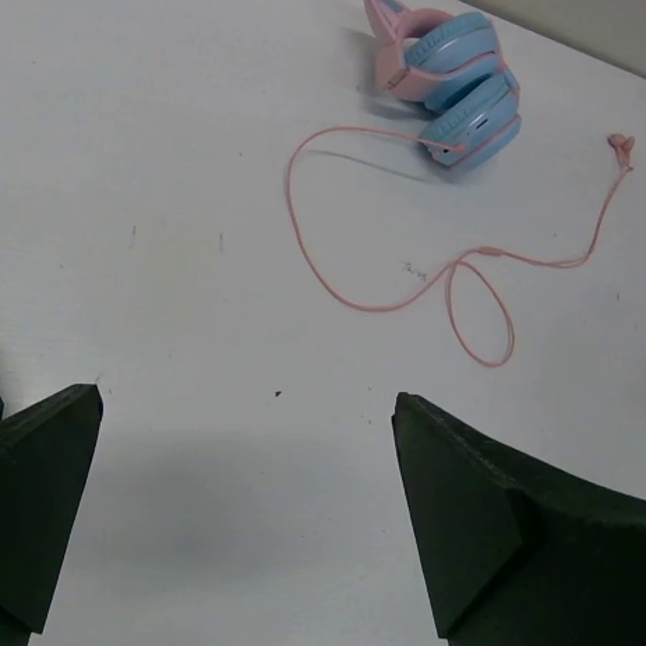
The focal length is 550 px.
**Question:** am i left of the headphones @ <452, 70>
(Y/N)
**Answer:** Y.

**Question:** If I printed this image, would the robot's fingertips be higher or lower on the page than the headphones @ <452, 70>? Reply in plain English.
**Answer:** In the image, the robot's fingertips appear lower than the headphones @ <452, 70>.

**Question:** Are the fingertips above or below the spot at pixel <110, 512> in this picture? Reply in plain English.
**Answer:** The fingertips appear above the spot at pixel <110, 512> in the picture.

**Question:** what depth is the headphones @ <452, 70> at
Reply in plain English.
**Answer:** The headphones @ <452, 70> is at a depth of 17.8 inches.

